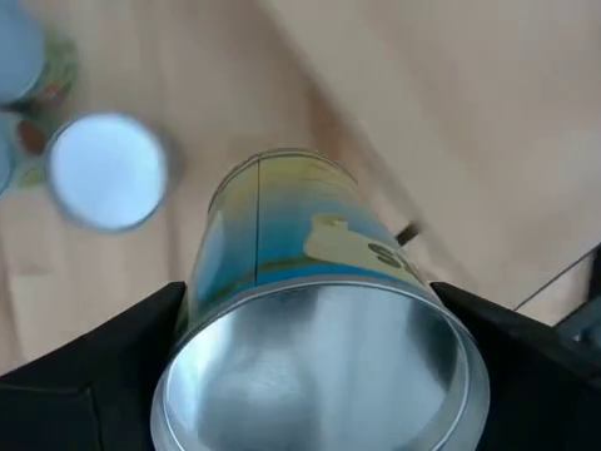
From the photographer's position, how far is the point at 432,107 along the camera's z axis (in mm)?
192

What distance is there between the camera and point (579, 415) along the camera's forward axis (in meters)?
0.064

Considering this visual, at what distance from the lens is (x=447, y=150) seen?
0.198 metres

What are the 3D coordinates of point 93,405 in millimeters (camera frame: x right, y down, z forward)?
(-30, 26, 57)

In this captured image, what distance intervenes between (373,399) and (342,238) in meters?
0.031

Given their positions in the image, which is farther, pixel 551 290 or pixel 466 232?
pixel 551 290

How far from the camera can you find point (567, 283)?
1.327 feet

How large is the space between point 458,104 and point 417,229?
2.47 inches

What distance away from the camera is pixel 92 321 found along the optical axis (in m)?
0.332

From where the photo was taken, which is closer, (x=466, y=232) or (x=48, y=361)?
(x=48, y=361)

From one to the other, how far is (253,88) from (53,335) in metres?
0.263

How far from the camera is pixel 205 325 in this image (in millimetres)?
67

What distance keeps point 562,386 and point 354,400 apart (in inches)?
1.32

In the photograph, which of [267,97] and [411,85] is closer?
[411,85]

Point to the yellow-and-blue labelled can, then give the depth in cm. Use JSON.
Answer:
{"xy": [297, 272], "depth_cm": 6.6}

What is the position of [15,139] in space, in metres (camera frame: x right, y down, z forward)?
(-0.168, -0.051, 0.228)

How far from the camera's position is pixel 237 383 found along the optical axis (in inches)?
2.86

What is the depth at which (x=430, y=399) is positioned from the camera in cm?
8.0
